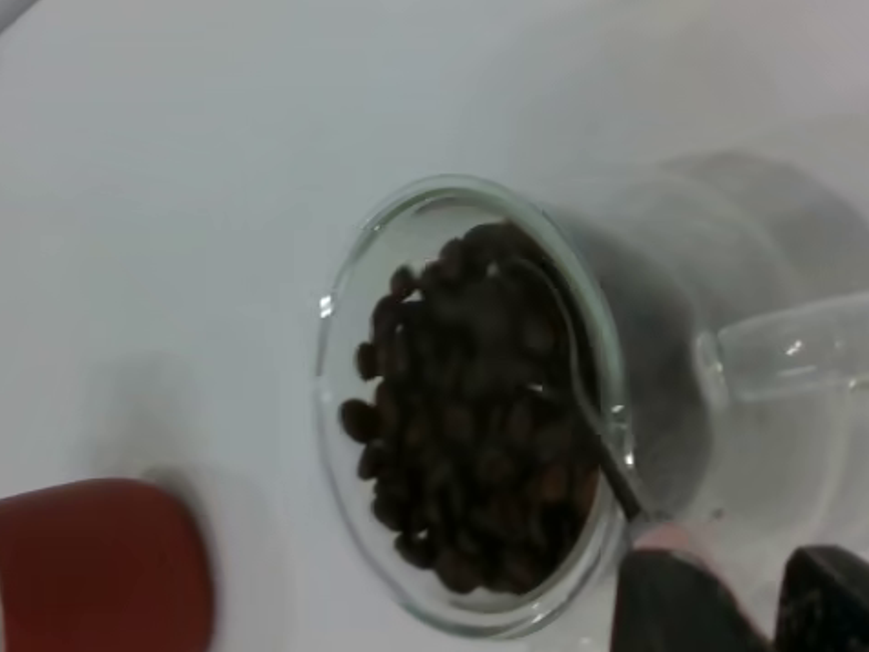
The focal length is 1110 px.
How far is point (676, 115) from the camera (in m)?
0.26
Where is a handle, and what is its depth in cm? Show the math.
Location: (829, 344)
Opposite edges: (790, 308), (806, 391)
Span in the image = √((806 − 790)² + (391 − 308)²) = 85 px
Real span ≈ 1.8 cm
Distance from the camera = focal length × real span / span in the image = 1110 × 1.8 / 85 = 23.5 cm
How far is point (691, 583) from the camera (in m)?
0.11
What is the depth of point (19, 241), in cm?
60.3
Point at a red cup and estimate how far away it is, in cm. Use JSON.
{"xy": [75, 587], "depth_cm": 40.8}
